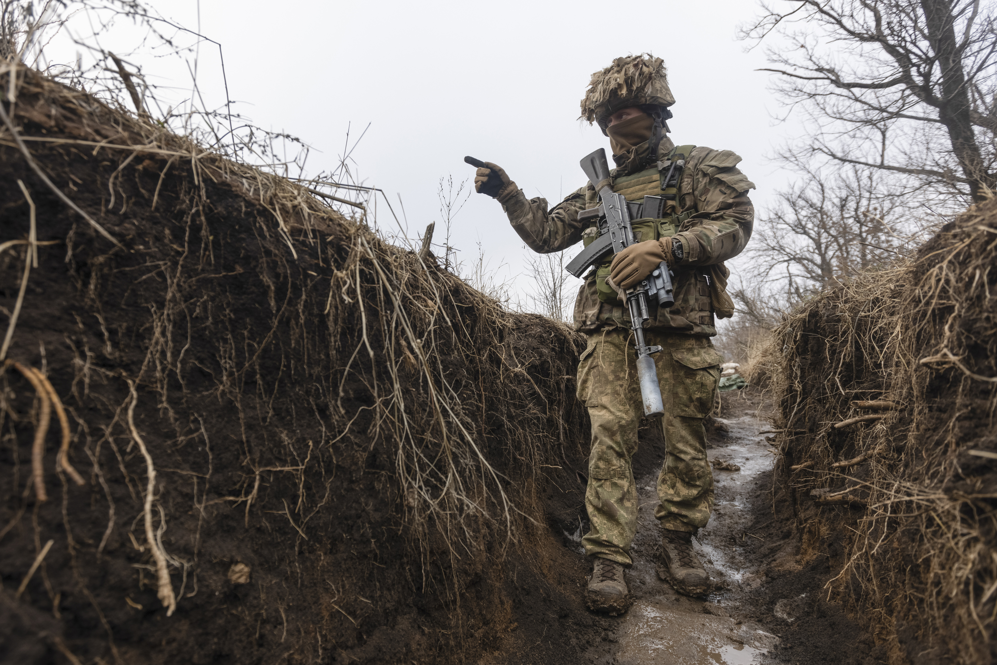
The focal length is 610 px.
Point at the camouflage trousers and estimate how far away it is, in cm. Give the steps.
Position in the image: (620, 436)
Endpoints: (628, 563), (656, 332)
Span in the image = sqrt((656 - 628)^2 + (563 - 332)^2) = 233 px
True span: about 76.7 cm
Distance = focal length * true span / span in the image = 610 * 76.7 / 233 = 200.8 cm
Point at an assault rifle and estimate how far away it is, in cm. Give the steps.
Position in the image: (615, 243)
Endpoints: (597, 150), (661, 415)
Span in the image = sqrt((661 - 597)^2 + (415 - 150)^2) = 273 px
True span: about 92.9 cm
Distance = focal length * true span / span in the image = 610 * 92.9 / 273 = 207.6 cm
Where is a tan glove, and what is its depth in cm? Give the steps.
Position in the image: (640, 261)
Endpoints: (610, 278), (671, 243)
Span in the image = sqrt((671 - 610)^2 + (278 - 243)^2) = 70 px
True span: about 22.1 cm
Distance = focal length * true span / span in the image = 610 * 22.1 / 70 = 192.6 cm
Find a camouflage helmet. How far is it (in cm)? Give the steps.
Position in the image: (627, 89)
Endpoints: (581, 106), (665, 74)
Span in the image = sqrt((665 - 581)^2 + (106 - 74)^2) = 90 px
True span: about 31.2 cm
Distance = focal length * true span / span in the image = 610 * 31.2 / 90 = 211.5 cm
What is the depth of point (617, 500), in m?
1.889
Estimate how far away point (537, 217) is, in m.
2.193
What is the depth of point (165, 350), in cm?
114.6
